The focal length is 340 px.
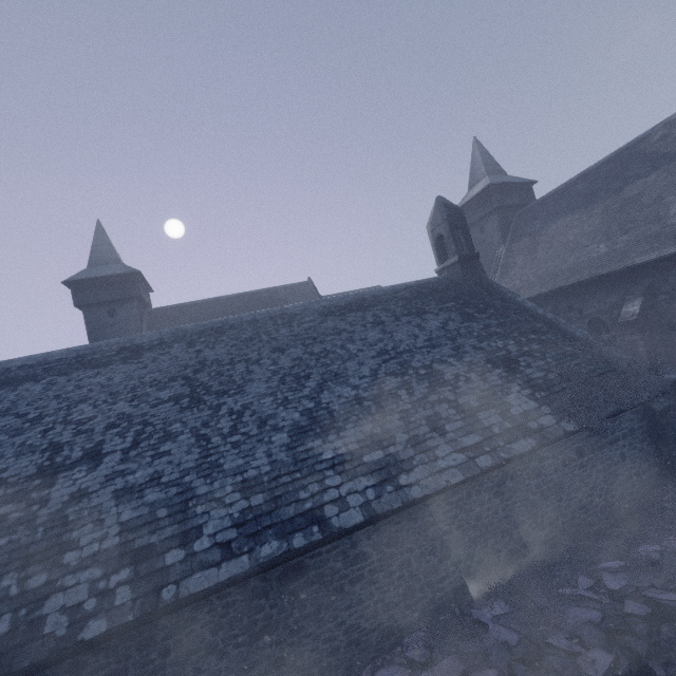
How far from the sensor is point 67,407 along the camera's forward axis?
9820 mm

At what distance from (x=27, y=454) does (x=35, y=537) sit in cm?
256

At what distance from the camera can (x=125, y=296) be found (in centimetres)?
2228

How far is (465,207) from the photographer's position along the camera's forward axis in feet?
84.4

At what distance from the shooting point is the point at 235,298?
25.9m

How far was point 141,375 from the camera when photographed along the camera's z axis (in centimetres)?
1094

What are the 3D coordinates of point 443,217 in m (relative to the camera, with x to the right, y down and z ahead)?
(5.15, -5.93, 16.58)

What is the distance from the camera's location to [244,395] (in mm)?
10141

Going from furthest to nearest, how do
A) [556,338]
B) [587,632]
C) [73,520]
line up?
[556,338] > [73,520] > [587,632]

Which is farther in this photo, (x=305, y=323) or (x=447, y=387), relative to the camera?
(x=305, y=323)

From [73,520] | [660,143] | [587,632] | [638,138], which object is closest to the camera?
[587,632]

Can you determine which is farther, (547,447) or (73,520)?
(547,447)

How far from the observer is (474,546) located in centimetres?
818

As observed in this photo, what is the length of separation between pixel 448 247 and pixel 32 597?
17.8 metres

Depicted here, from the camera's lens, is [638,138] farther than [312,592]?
Yes

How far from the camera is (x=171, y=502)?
7516 millimetres

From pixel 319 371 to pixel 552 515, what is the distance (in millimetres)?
7573

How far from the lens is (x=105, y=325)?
2181 cm

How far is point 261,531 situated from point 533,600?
6.03 meters

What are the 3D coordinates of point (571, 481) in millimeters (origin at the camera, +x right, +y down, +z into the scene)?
(6468, 3956, 9344)

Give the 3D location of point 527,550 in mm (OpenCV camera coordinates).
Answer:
(4825, 5416, 8602)

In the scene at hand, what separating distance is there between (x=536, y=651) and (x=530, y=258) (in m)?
19.6

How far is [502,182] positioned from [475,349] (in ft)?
55.5
